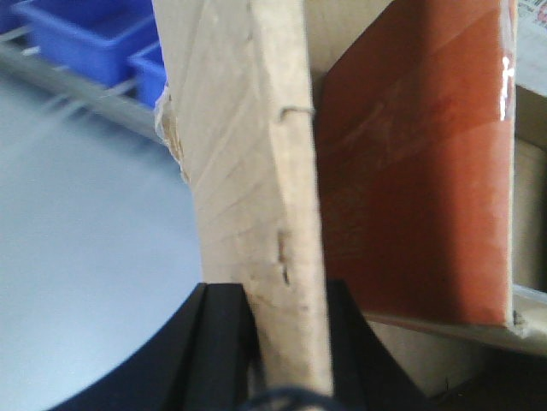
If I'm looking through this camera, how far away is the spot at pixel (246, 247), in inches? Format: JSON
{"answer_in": 4.0}
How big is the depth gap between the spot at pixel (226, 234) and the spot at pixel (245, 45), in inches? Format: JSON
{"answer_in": 1.9}
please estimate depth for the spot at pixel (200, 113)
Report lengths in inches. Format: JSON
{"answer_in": 5.3}
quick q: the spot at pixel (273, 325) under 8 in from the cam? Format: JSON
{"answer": true}
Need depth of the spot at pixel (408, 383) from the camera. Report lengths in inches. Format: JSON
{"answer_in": 2.7}
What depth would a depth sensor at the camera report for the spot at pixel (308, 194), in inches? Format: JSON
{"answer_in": 2.9}
